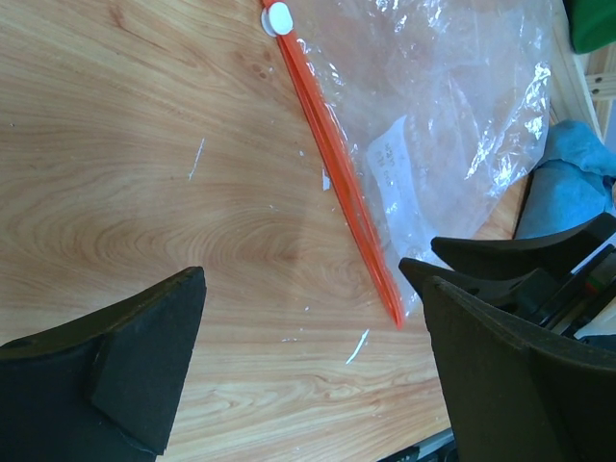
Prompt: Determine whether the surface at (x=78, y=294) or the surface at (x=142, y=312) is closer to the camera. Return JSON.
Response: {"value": "surface at (x=142, y=312)"}

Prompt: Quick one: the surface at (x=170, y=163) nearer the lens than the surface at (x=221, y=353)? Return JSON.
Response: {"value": true}

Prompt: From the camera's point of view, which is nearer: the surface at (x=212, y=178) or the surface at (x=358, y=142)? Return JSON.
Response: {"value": "surface at (x=212, y=178)"}

